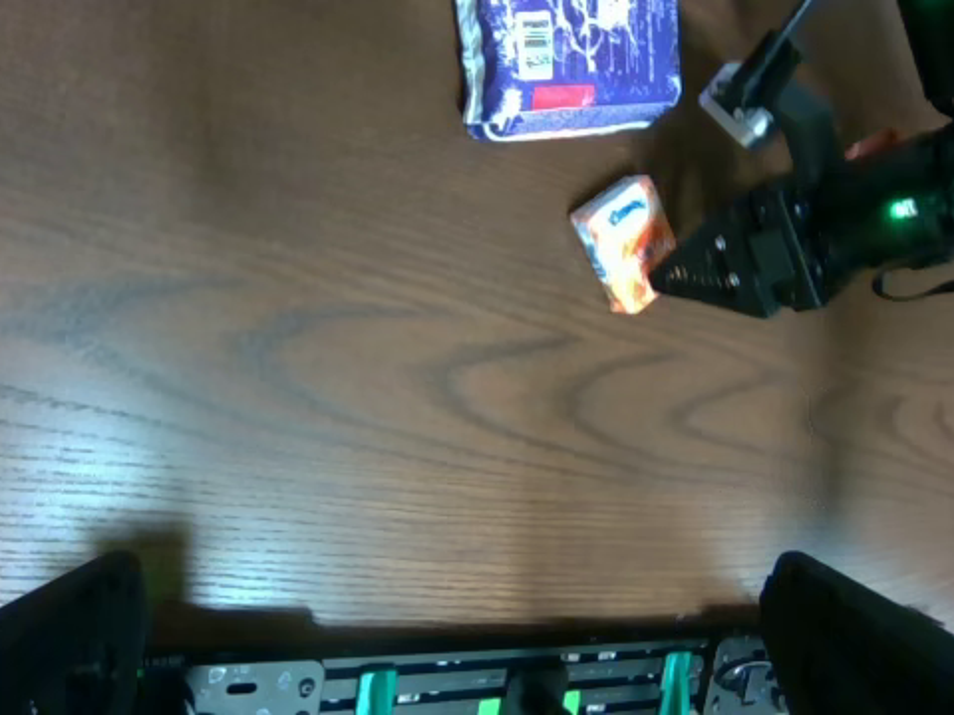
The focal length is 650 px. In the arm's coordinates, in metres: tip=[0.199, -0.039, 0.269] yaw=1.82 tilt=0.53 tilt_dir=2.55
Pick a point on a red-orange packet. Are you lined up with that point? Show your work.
Red-orange packet: at (621, 221)
Going straight down, the gripper lands at: (242, 366)
Gap right in the image: about 0.228 m
Gap up in the image: about 0.086 m
Image right, in the arm's axes = (cos(yaw), sin(yaw)) = (cos(1.82), sin(1.82)) = (-0.247, 0.969)
Image up, in the arm's axes = (-sin(yaw), cos(yaw)) = (-0.969, -0.247)
Move = gap right * image right + gap up * image up = 0.228 * (-0.247, 0.969) + 0.086 * (-0.969, -0.247) = (-0.140, 0.200) m
New position = tip + move = (0.199, -0.039) + (-0.140, 0.200) = (0.059, 0.161) m
Distance to move = sqrt((-0.140)^2 + 0.200^2) = 0.244 m
Lined up (within 0.02 m)? 0.244 >= 0.02, so no
